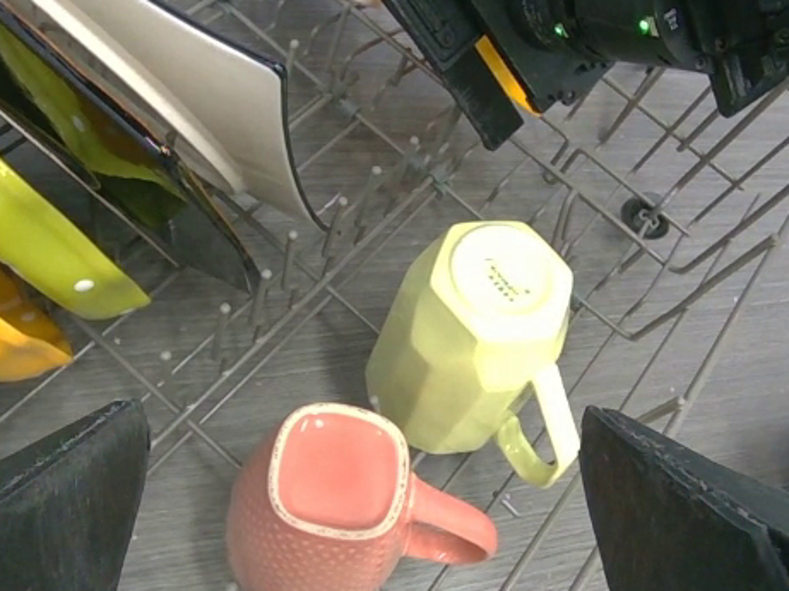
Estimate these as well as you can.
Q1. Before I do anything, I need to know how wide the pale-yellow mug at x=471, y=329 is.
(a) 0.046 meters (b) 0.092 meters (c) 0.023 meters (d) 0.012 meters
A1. (b)

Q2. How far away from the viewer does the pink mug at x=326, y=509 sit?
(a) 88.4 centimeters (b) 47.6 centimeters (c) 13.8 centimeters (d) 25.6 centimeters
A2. (d)

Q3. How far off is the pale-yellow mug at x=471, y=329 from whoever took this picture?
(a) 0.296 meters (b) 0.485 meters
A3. (a)

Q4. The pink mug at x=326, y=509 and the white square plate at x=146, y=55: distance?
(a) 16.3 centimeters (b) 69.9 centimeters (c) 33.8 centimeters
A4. (a)

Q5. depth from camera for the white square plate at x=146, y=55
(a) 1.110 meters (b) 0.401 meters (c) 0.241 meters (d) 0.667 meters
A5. (c)

